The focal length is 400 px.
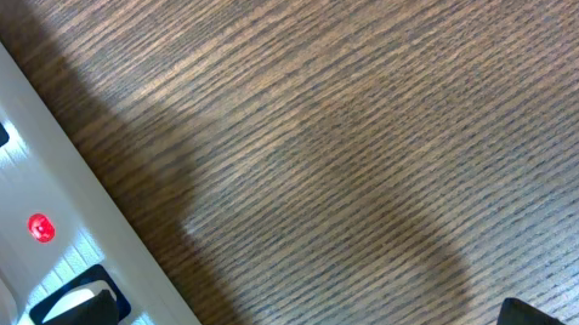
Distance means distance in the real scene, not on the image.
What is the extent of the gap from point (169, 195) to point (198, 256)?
0.065 feet

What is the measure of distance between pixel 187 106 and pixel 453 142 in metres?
0.074

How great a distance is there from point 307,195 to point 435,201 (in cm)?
3.5

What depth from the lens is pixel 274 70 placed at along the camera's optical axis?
10.9 centimetres

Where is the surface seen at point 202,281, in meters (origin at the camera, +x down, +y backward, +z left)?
(0.036, -0.117, 0.026)

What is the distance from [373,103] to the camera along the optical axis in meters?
0.106

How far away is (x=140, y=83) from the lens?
11.6cm

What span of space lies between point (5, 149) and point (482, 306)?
0.133 metres

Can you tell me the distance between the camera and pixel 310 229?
111 mm

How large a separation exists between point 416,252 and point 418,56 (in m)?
0.053

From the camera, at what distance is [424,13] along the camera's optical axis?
102 millimetres

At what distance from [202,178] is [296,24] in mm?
51

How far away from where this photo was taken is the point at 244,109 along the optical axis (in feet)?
0.367

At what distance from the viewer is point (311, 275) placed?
0.111 meters

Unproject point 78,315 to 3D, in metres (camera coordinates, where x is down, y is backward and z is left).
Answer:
(0.032, -0.081, 0.043)

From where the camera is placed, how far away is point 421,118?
0.340 feet

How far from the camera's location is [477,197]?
0.336 ft

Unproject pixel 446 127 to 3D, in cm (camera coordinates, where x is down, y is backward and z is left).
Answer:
(-0.9, -10.3, -4.2)
